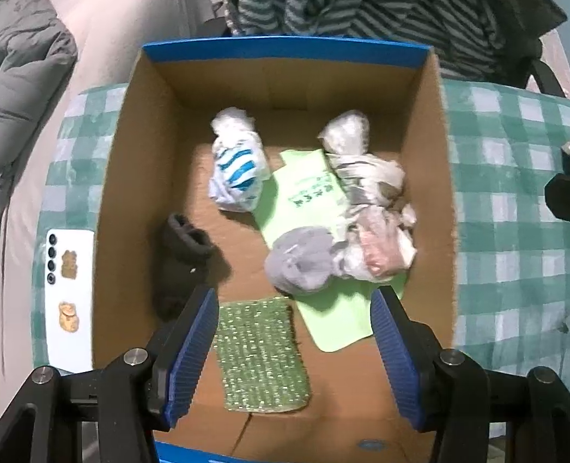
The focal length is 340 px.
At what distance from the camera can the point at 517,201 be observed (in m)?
0.287

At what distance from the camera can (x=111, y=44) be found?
2.154 ft

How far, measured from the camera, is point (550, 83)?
14.52 inches

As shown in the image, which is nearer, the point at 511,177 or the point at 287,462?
the point at 287,462

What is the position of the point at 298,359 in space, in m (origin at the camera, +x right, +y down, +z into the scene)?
(0.012, 0.112, 0.278)

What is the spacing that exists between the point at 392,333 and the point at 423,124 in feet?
0.610

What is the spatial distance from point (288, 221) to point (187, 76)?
0.157 meters

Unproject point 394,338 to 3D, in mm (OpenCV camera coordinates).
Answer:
(33, 33, 94)

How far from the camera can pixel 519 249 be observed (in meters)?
0.281

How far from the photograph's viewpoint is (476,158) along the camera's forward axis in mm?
296

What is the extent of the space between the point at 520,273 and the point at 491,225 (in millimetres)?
61

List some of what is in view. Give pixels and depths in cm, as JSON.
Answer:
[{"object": "grey sock ball", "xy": [300, 260], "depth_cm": 25.5}, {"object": "white phone", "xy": [68, 296], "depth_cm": 30.4}, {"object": "glittery green cloth", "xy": [259, 361], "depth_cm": 27.4}, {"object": "cardboard box", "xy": [436, 165], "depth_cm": 20.5}, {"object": "light green cloth", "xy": [322, 317], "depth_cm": 28.8}, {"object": "black sock", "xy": [180, 257], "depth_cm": 26.3}]

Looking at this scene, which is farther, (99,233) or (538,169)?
(538,169)

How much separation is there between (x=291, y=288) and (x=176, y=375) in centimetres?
18.9

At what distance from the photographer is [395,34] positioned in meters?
0.442

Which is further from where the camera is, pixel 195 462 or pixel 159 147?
pixel 159 147

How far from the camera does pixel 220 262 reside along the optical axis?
30.2 cm

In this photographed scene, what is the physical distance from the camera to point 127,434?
0.184ft
